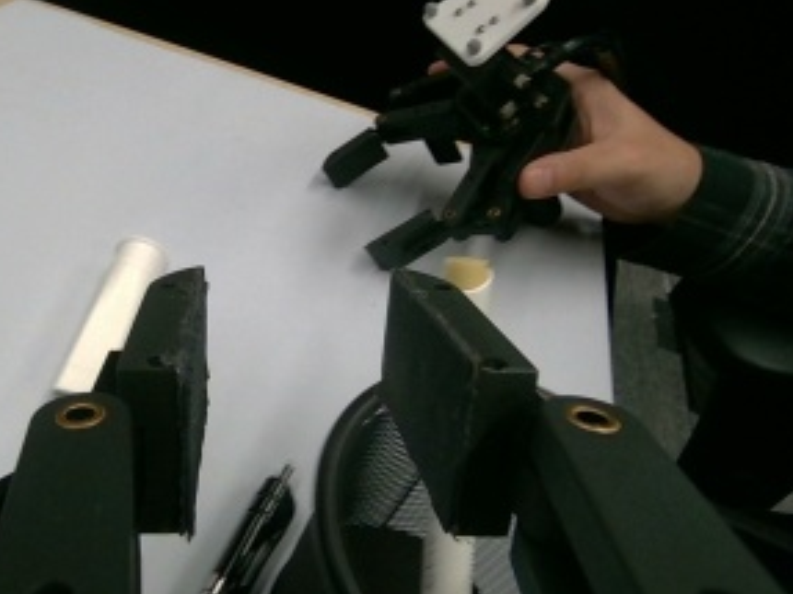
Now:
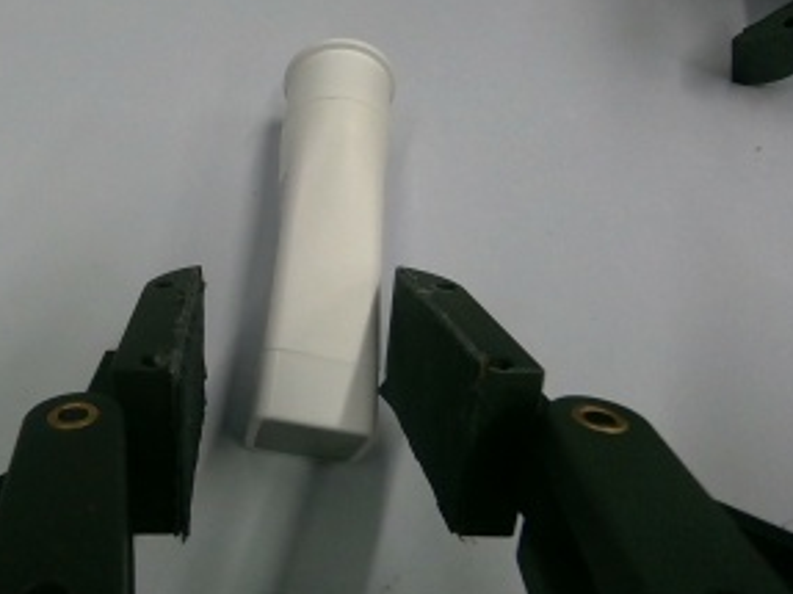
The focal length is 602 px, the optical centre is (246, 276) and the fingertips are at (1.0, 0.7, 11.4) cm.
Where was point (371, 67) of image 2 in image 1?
[150, 251]
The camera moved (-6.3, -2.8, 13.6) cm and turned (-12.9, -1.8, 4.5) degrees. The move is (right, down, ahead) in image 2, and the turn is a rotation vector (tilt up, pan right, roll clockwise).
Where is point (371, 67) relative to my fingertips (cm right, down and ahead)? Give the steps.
Match in image 1: (150, 251)
Lens distortion: small
With the camera's turn undone = (150, 251) rotated by (12.9, 1.8, -4.5) degrees = (159, 119)
Disparity in x = 159 - 371 = -212 px
Pixels from centre = 159 - 246 = -87 px
Depth = (focal length * move right - pixels from centre * move ahead) / disparity = (602 * (-6.3) - (-87) * 13.6) / (-212) = (-3792.6 - (-1183.2)) / (-212) = -2609.4 / (-212) = 12.3 cm
Right of the camera = (x - centre x) * depth / focal length = (371 - 246) * 12.3 / 602 = 2.6 cm
Down from the camera = (y - centre y) * depth / focal length = (67 - 276) * 12.3 / 602 = -4.3 cm
From the fingertips = (right, down, depth) - fingertips = (2.6, -4.3, 12.3) - (1.0, 0.7, 11.4) = (1.6, -5.0, 0.9) cm
Between the fingers? no
